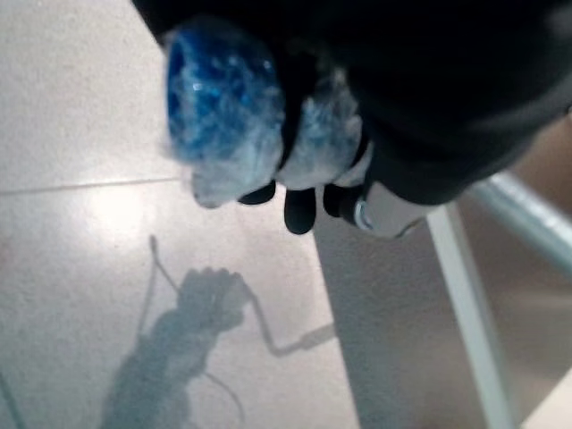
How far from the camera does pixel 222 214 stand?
18.99 inches

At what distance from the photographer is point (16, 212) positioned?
1.192ft

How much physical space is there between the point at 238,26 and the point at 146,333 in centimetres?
41.4

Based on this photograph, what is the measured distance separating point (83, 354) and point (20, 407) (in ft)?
0.25

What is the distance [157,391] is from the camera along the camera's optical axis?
1.236 feet

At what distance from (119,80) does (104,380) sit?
44.3cm

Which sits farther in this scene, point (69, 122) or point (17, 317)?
point (69, 122)

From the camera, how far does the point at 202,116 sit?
6.7 cm

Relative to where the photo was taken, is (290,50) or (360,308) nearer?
(290,50)

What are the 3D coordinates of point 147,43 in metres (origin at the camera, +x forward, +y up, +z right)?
(0.489, 0.318, -0.248)

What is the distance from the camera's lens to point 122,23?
477mm

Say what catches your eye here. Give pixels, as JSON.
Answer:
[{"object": "plastic-wrapped handle", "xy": [223, 99]}]

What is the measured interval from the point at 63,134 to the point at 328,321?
20.13 inches

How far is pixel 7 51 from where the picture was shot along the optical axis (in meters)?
0.40

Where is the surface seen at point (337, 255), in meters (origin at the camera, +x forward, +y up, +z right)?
(0.559, -0.054, 0.092)

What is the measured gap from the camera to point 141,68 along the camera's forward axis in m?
0.48

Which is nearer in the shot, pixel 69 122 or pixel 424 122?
pixel 424 122

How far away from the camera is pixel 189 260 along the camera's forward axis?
17.29 inches
